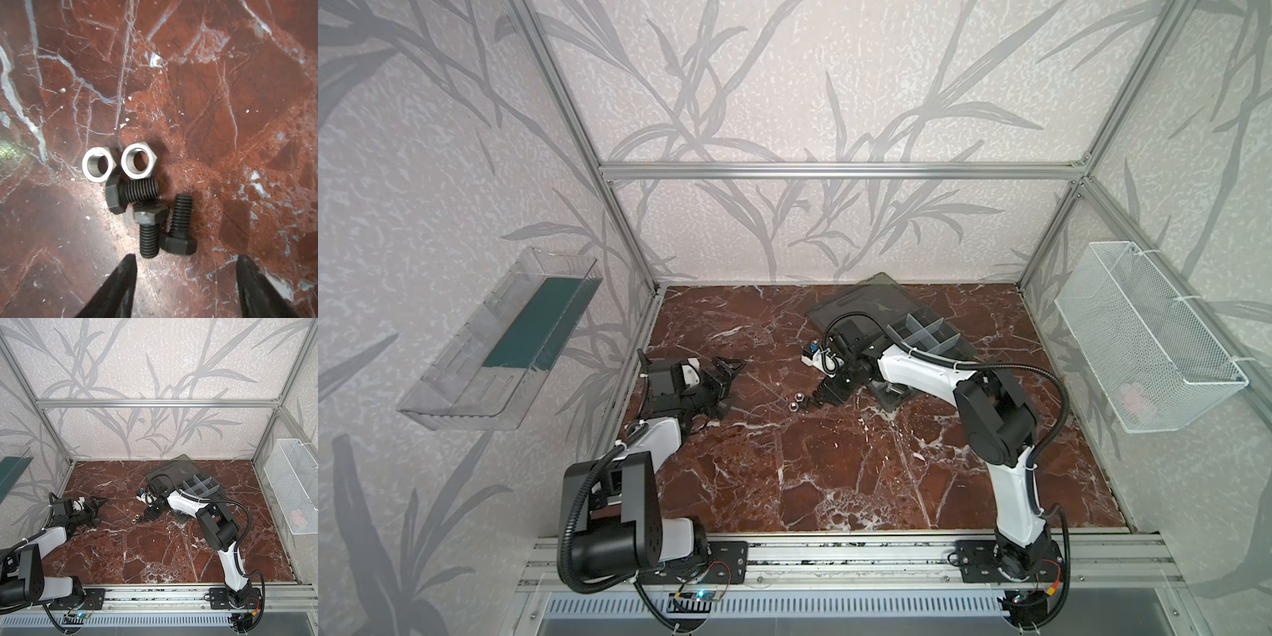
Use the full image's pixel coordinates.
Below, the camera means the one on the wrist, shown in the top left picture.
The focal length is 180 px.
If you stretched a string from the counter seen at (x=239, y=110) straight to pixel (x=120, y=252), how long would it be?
about 131 millimeters
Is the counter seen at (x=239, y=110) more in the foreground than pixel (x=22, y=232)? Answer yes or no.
yes
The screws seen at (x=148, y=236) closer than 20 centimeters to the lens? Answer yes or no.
yes
